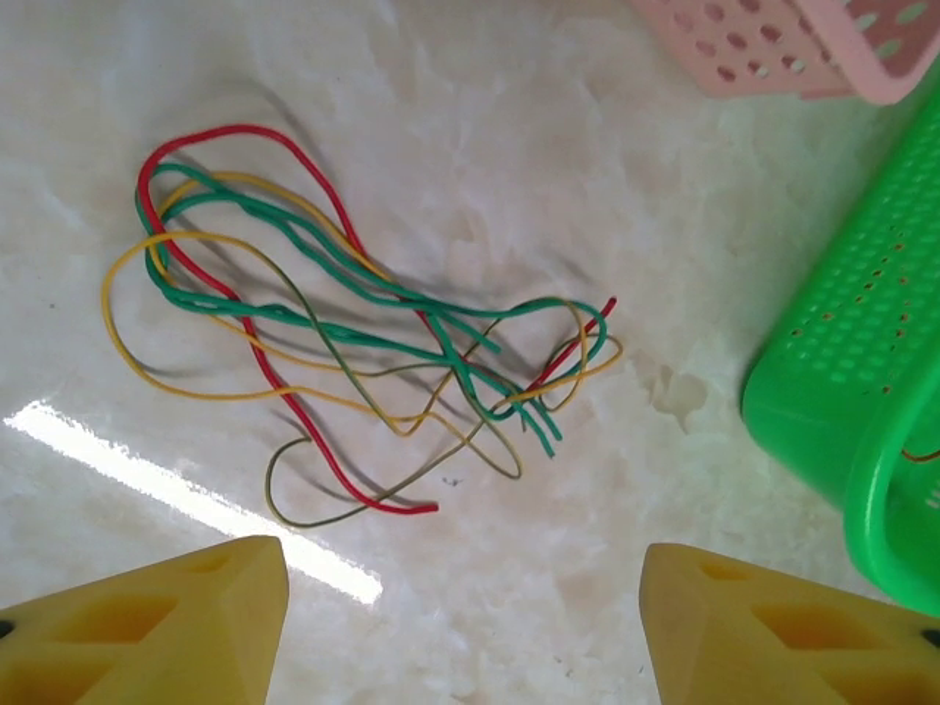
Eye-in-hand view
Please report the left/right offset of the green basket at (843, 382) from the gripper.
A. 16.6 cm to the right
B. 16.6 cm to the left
A.
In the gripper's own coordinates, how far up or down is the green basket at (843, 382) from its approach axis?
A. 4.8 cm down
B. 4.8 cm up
A.
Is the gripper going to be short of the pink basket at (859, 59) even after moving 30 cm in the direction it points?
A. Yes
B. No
B.
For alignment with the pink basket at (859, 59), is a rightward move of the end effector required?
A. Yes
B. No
A.
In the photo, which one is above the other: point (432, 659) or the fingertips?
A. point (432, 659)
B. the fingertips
B.
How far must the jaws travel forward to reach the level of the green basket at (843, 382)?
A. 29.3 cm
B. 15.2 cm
B.
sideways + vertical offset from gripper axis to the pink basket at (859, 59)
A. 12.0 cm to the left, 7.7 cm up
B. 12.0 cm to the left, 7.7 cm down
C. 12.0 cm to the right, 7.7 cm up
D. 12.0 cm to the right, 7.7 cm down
C.
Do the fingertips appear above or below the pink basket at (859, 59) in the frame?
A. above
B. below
B.
